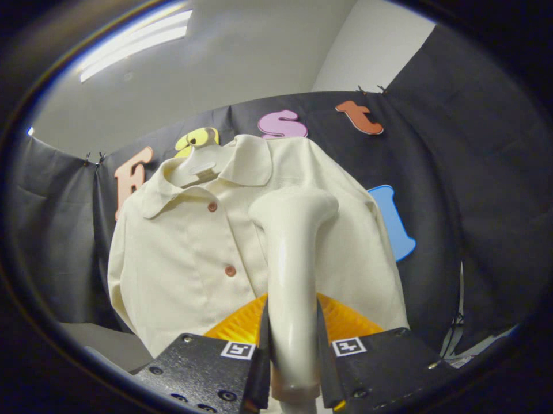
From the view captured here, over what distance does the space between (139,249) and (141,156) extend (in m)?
0.692

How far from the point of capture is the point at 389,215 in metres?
0.553

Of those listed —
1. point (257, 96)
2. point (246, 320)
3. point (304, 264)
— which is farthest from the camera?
point (257, 96)

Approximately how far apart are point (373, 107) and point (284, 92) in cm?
164.7

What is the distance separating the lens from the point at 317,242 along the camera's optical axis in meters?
0.222

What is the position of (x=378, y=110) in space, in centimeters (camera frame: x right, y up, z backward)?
(51.9, 60.3, -76.7)

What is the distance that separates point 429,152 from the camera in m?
0.596

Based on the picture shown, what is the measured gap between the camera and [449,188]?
52.0 centimetres

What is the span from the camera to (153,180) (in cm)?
26.8

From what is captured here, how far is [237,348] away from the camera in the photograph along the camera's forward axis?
59mm

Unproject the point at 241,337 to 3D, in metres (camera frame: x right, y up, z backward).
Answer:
(-0.022, -0.080, -0.077)

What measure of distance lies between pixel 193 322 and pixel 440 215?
78.6 centimetres

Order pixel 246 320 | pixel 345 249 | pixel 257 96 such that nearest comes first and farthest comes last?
pixel 246 320 < pixel 345 249 < pixel 257 96

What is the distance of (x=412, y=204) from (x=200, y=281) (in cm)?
69.2

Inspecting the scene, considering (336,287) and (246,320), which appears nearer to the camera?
(246,320)

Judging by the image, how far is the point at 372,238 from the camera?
21.2 centimetres

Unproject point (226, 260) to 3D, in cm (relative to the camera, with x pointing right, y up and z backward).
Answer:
(-6.2, -7.3, -21.4)

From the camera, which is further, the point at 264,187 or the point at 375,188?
the point at 375,188

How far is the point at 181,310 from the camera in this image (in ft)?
0.605

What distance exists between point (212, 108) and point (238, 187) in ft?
7.330

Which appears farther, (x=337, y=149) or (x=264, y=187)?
(x=337, y=149)

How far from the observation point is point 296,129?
0.709m

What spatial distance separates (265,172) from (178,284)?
0.217 metres
